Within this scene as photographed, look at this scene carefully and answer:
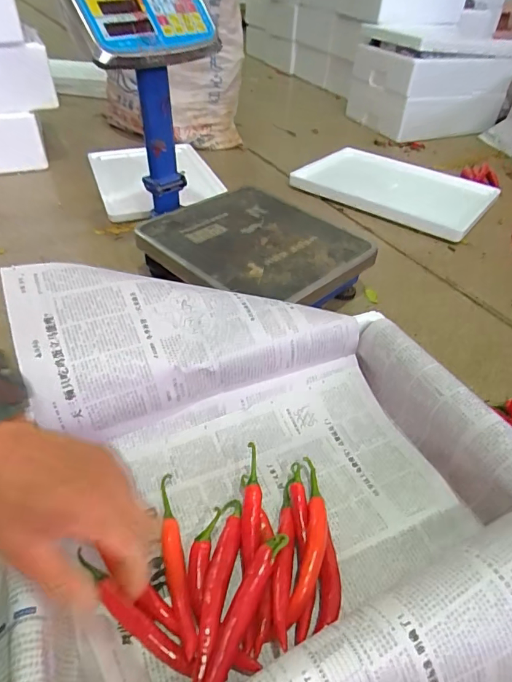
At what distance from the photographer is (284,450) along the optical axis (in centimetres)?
50.7

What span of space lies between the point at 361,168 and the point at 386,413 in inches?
33.31

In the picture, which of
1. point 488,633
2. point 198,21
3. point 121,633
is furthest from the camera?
point 198,21

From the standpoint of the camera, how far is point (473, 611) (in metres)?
0.308

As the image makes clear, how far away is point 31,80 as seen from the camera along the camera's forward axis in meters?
1.008

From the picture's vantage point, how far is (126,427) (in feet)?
1.636

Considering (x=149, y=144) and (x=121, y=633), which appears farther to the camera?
(x=149, y=144)

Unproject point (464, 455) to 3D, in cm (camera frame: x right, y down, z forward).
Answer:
(21.6, 11.9, 43.9)

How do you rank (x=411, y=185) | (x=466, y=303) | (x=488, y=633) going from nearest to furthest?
(x=488, y=633) → (x=466, y=303) → (x=411, y=185)

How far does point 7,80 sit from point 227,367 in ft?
3.143

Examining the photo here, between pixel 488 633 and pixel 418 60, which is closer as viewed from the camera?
pixel 488 633

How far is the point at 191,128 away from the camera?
122.3 cm

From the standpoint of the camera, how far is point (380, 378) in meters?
0.530

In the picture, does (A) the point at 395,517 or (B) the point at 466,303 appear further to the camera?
(B) the point at 466,303

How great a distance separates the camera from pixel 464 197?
1022 mm

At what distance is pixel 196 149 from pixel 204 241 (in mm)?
685

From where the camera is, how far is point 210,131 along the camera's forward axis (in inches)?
48.86

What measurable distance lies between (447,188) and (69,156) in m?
1.067

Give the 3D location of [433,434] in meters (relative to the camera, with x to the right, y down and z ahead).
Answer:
(0.199, 0.105, 0.477)

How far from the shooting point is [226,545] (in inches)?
16.06

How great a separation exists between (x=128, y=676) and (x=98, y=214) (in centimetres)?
89.3

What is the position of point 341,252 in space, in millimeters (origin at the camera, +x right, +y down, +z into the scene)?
(141, -146, 704)

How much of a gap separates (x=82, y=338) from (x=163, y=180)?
485mm
